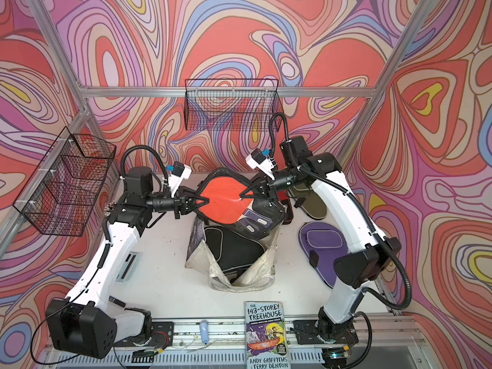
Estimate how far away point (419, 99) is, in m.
0.733
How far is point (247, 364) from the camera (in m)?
0.677
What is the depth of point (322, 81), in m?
0.913
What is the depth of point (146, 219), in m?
0.559
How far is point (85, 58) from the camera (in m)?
0.824
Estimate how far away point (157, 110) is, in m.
0.989
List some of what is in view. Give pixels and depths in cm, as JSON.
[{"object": "green circuit board", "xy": [140, 356], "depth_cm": 72.1}, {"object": "treehouse paperback book", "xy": [265, 347], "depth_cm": 70.2}, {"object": "right base connector box", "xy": [333, 358], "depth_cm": 71.5}, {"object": "small blue white device", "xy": [204, 324], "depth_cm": 73.9}]
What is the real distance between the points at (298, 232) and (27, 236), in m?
0.972
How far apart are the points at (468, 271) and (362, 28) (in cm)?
81.3
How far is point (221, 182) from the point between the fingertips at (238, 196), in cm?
7.6
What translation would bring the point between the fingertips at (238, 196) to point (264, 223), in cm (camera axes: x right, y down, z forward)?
8.5, 8.8, 4.1
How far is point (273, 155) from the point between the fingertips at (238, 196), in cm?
15.6
